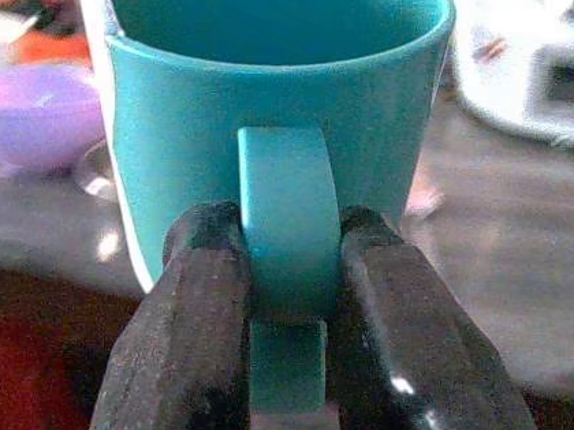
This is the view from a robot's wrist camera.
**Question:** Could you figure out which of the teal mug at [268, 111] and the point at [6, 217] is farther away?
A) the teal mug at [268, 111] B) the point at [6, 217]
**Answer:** B

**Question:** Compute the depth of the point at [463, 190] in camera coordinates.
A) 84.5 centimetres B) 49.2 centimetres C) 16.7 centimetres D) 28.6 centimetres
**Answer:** B

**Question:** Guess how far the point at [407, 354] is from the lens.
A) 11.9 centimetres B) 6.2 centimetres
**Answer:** B

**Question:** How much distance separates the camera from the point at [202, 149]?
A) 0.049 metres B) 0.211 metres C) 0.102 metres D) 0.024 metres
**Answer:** C

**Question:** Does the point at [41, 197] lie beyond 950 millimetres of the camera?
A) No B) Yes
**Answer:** A

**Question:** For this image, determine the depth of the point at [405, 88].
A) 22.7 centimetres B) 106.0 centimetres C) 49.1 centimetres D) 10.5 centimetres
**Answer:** D

